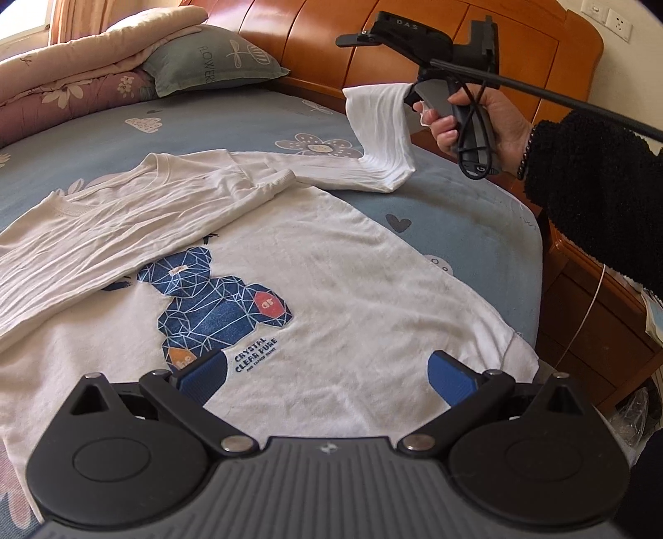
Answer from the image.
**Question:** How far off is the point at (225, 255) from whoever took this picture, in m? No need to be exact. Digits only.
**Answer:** 0.27

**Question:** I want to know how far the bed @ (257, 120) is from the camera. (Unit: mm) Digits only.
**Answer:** 598

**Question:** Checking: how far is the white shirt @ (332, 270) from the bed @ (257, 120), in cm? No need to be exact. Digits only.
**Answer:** 48

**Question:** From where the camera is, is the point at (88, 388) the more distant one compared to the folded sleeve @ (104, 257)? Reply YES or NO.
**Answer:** NO

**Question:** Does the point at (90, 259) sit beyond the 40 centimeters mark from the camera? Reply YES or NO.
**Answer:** NO

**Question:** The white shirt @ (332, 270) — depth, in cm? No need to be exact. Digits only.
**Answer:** 29

